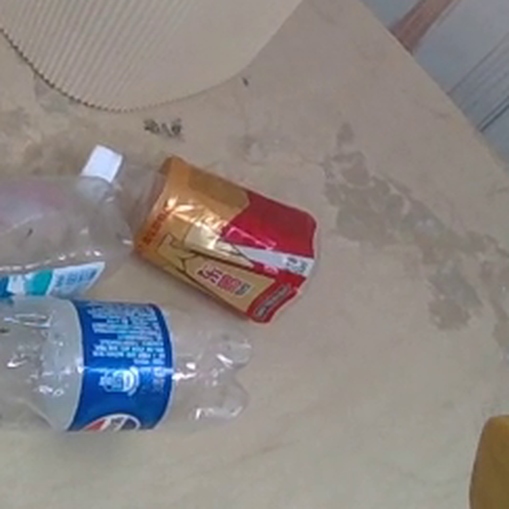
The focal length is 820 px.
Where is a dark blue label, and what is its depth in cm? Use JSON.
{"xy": [126, 338], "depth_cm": 35.0}
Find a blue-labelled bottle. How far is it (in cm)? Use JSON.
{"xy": [42, 363], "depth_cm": 33.3}
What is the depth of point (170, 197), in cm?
41.8
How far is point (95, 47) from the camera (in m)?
0.462
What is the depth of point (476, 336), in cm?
53.7
